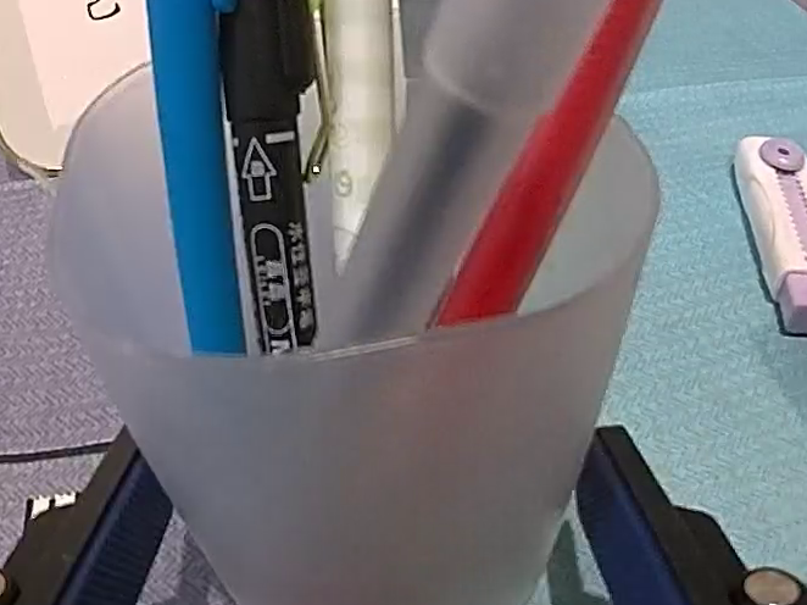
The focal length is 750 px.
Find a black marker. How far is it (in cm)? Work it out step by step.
Location: (267, 37)
Opposite edges: (225, 90), (309, 84)
Span in pixels = sqrt((309 - 225)**2 + (90 - 84)**2) = 84 px
True span ~ 1.2 cm
Depth = focal length * true span / span in pixels = 750 * 1.2 / 84 = 10.7 cm
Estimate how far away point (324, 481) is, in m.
0.077
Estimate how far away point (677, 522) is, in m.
0.087
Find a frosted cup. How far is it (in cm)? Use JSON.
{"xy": [376, 499], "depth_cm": 8.0}
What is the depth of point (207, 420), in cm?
7.3
